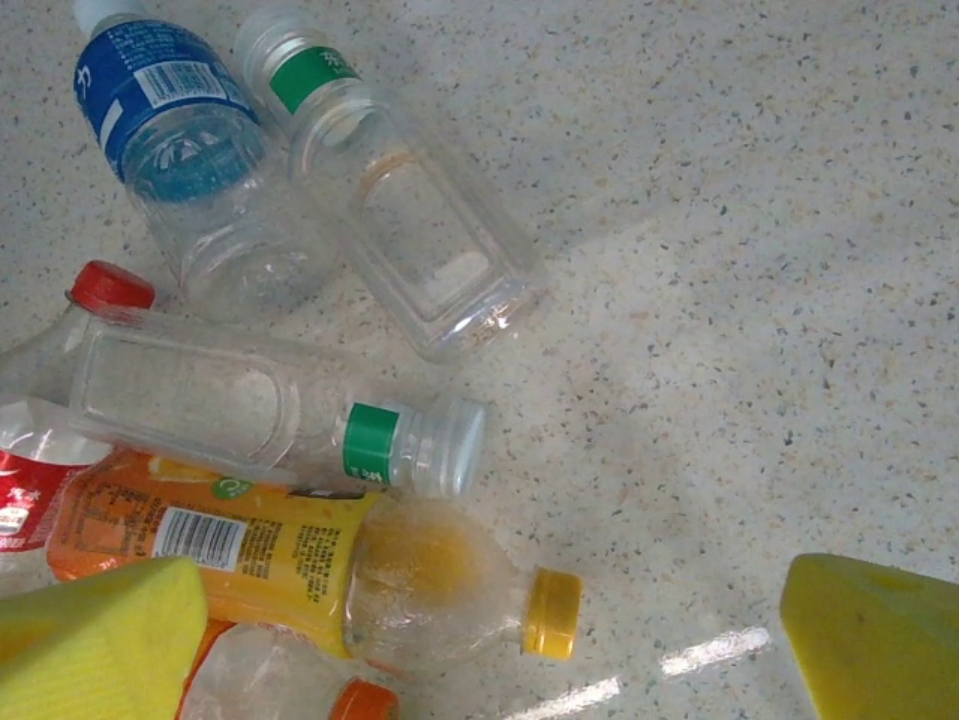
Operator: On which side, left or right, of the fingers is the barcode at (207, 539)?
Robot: left
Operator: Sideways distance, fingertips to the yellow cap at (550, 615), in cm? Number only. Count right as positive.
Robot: +2
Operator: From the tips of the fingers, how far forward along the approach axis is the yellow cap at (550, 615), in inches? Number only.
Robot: 3
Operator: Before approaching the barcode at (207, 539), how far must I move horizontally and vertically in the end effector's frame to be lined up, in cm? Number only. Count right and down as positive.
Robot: (-10, +8)
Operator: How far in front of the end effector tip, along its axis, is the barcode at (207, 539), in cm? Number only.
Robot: 10
